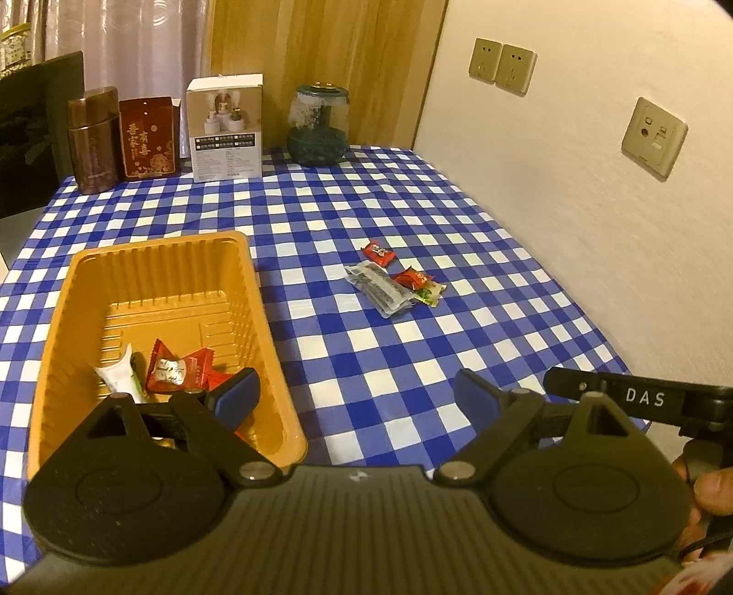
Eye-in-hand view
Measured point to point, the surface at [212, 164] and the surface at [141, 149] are 15 cm apart.
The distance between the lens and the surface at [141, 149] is 51 cm.
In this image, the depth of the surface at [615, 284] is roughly 40 cm.
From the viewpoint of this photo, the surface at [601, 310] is 42 cm away.
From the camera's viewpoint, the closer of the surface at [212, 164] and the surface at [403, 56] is the surface at [212, 164].
